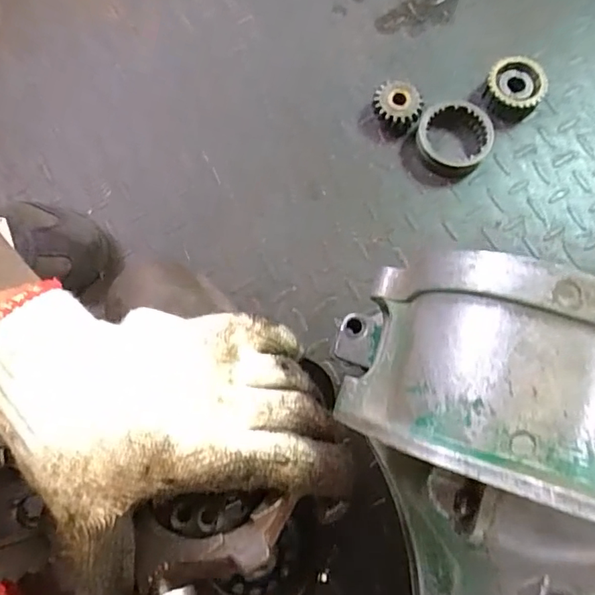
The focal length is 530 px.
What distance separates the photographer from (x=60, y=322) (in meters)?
0.259

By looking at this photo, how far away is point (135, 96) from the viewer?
522 millimetres

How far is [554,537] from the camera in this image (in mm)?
226

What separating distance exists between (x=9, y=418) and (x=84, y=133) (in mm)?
372

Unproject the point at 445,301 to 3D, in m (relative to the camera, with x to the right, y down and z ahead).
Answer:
(0.060, 0.001, 0.213)

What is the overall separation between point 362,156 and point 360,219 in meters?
0.064

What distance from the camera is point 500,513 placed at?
9.65 inches

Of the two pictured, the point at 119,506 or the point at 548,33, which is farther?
the point at 548,33

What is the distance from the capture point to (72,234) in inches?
17.84

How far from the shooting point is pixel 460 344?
20.2 cm

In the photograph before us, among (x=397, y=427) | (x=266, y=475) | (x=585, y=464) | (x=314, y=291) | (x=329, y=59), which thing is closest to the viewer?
(x=585, y=464)

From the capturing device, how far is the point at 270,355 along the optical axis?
27.6 cm

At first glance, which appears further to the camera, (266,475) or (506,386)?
(266,475)

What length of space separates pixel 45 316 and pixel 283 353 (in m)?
0.119

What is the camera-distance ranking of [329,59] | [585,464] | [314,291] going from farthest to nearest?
[329,59]
[314,291]
[585,464]

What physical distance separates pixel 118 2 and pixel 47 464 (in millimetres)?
518

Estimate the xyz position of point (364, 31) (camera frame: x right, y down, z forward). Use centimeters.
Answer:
(6.9, -27.2, 53.7)

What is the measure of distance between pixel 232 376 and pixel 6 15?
19.57 inches

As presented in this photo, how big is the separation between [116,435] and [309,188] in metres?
0.326

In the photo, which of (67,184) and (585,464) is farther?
(67,184)

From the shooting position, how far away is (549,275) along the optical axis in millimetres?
194

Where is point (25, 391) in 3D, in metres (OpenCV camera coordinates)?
(-0.120, 0.042, 0.233)

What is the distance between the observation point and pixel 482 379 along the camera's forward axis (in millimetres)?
195
